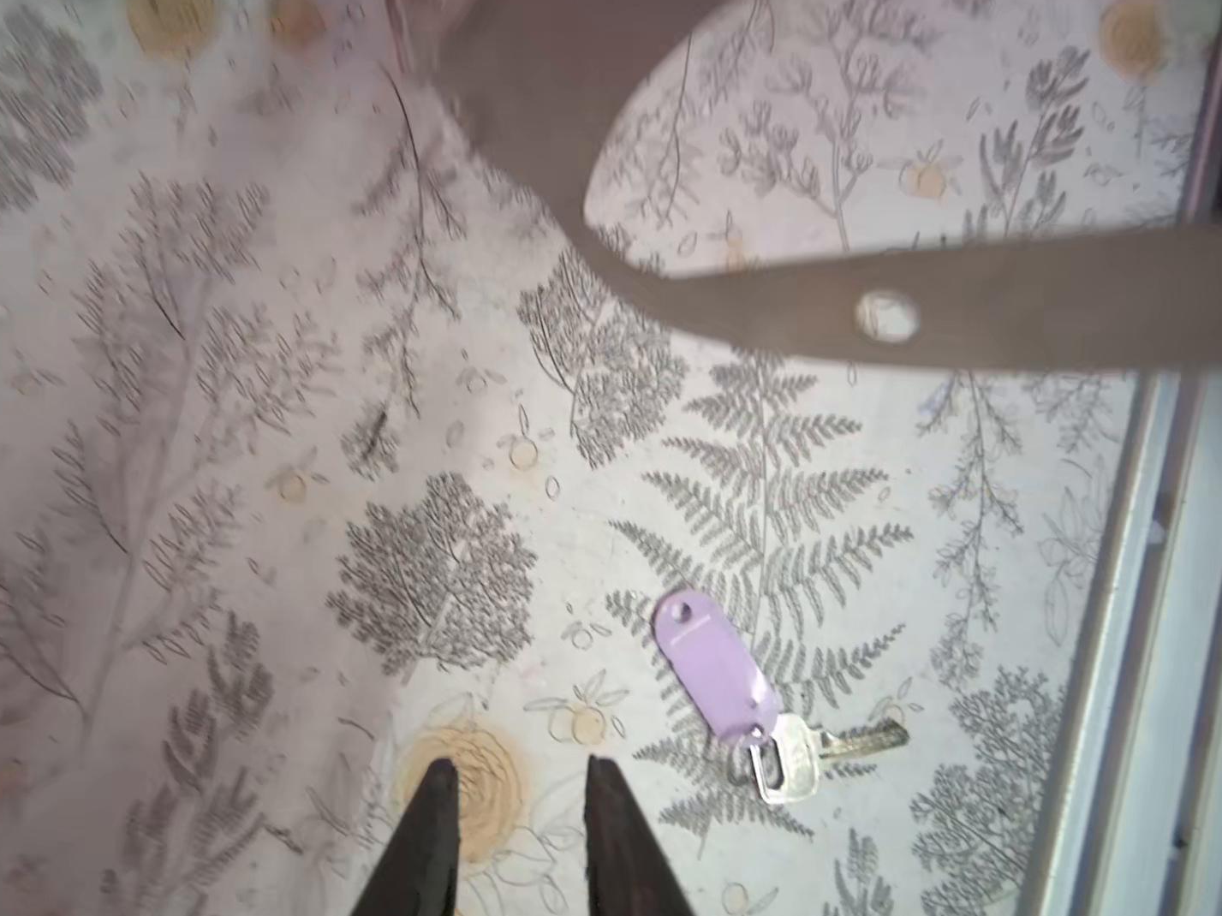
- estimated width of the lilac key at <701, 644> (centimetres): 2.3
- viewer distance to the lilac key at <701, 644> (centimetres): 18.0
